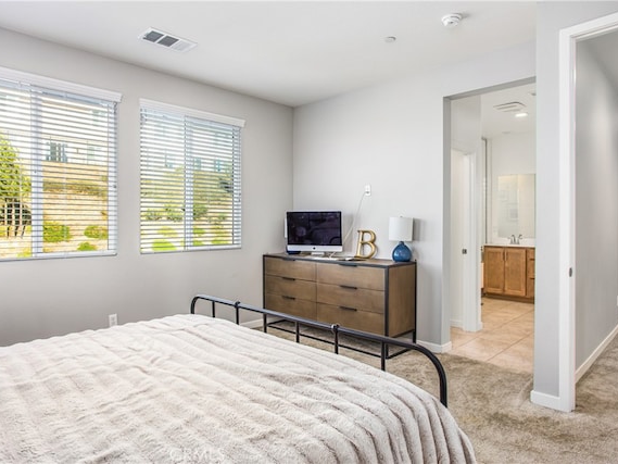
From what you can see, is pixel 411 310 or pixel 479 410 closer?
pixel 479 410

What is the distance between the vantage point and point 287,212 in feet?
15.5

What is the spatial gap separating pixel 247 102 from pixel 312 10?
2060mm

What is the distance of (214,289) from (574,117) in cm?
353

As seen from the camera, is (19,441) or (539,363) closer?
(19,441)

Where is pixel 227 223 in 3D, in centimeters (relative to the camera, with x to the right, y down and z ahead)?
(-91, -10, 456)

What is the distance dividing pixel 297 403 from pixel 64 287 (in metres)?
2.81

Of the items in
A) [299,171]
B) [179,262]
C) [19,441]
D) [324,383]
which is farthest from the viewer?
[299,171]

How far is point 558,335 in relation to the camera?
2548mm

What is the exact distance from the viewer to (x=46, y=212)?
3291mm

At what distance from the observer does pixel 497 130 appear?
6366mm

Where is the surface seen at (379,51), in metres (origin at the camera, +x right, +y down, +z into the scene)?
(0.60, -1.53, 3.44)

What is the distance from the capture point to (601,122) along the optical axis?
3.54 meters

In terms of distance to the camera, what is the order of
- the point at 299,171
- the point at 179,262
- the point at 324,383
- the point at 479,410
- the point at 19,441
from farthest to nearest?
the point at 299,171, the point at 179,262, the point at 479,410, the point at 324,383, the point at 19,441

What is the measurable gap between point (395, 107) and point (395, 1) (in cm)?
152

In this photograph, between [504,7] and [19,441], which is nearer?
[19,441]

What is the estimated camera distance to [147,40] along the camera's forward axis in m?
3.23

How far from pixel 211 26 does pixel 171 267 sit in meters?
2.21

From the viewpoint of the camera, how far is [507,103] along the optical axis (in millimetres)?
4885

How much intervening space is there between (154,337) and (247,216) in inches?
105

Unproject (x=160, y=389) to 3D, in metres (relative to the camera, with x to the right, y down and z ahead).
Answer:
(-0.53, 0.56, 1.46)

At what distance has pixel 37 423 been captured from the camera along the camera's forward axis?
1262 millimetres

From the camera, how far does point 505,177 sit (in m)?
6.79
